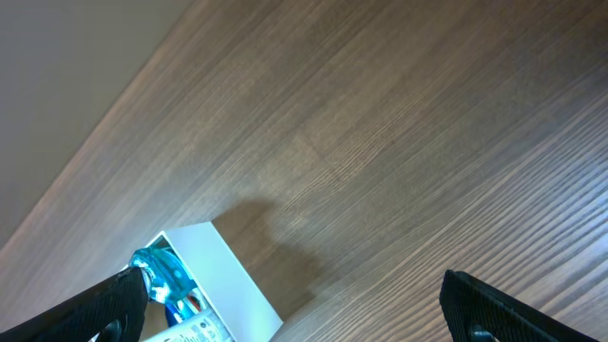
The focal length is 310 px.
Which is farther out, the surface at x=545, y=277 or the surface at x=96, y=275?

surface at x=96, y=275

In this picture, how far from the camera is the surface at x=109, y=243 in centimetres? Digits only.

53.3

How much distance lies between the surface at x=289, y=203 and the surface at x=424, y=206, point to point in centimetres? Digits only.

17.9

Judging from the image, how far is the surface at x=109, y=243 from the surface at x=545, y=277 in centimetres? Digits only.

63.8

